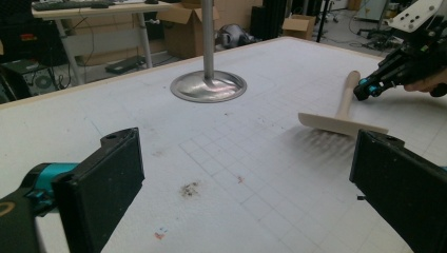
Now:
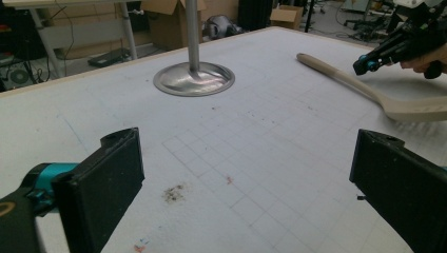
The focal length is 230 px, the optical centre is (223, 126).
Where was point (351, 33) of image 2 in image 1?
[365, 42]
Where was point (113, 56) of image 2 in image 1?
[129, 63]
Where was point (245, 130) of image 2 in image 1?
[255, 134]
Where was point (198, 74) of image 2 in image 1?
[212, 82]
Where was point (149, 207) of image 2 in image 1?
[167, 200]
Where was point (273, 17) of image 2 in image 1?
[285, 26]
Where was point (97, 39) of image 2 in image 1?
[115, 47]
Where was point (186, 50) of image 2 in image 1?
[201, 58]
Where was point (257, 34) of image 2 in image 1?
[269, 44]
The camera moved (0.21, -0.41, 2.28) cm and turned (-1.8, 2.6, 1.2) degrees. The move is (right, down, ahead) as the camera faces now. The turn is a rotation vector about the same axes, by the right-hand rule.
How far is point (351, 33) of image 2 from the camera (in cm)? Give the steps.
Match in image 1: (365, 42)
Lens distortion: small
With the camera's turn undone = (365, 42) rotated by (1.8, -2.6, -1.2) degrees = (351, 33)
Disparity in x = 351 - 351 = 0 px, too small to triangulate
Estimated depth ~ 316.2 cm
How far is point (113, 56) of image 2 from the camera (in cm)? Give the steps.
Match in image 1: (129, 63)
Lens distortion: small
With the camera's turn undone = (129, 63) rotated by (1.8, -2.6, -1.2) degrees = (114, 56)
Disparity in x = 114 - 113 = 1 px, too small to triangulate
Estimated depth ~ 212.3 cm
